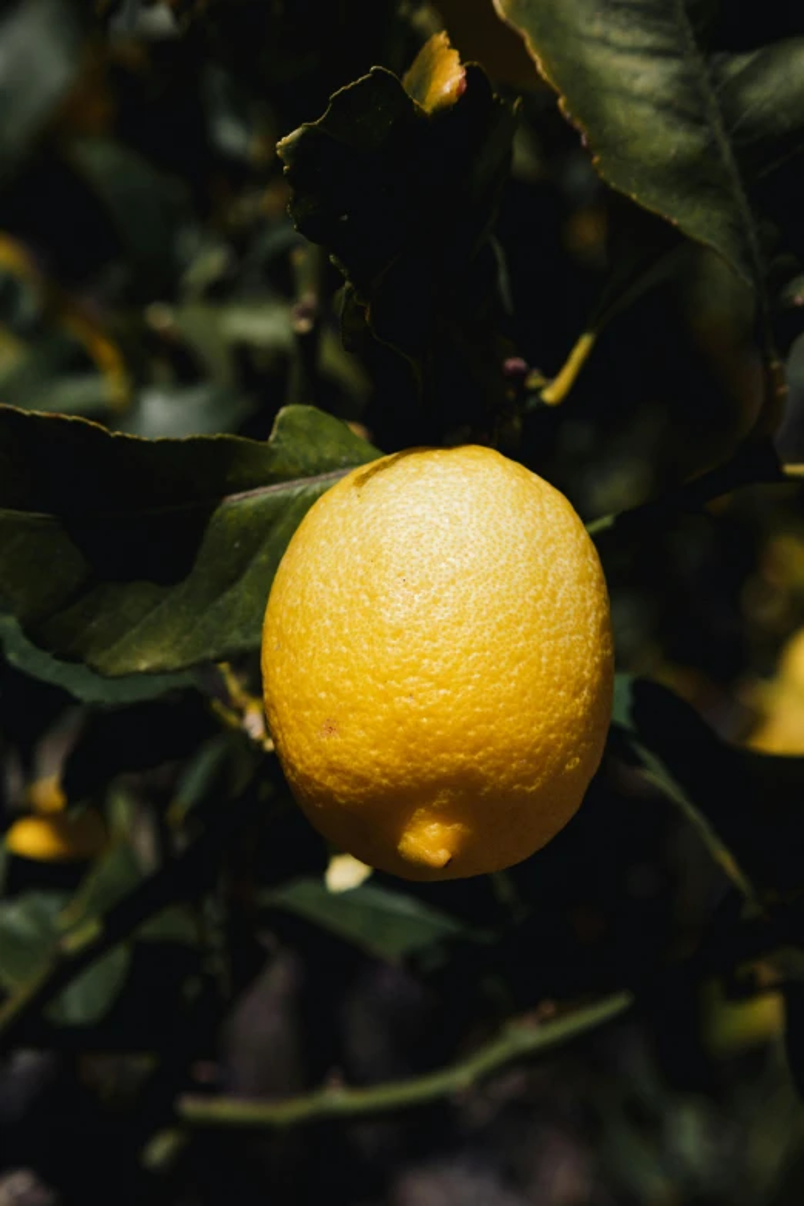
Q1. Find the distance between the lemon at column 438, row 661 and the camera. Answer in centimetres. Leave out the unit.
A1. 27.8

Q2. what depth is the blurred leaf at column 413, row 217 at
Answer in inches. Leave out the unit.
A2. 11.6

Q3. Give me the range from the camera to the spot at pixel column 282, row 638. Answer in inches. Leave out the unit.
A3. 11.4

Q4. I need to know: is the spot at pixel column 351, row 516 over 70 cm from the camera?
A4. no

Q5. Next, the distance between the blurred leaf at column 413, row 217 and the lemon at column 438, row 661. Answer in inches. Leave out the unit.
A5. 3.1

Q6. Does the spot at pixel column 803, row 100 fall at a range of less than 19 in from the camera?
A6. yes

